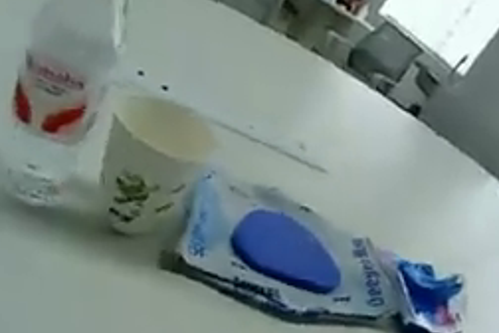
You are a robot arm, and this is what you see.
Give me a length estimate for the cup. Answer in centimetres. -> Approx. 9.4 centimetres.
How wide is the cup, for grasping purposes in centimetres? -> Approx. 6.0 centimetres.
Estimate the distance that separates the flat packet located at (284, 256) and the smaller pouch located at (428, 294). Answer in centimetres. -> Approx. 18.3 centimetres.
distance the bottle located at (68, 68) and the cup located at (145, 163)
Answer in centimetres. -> Approx. 7.4 centimetres.
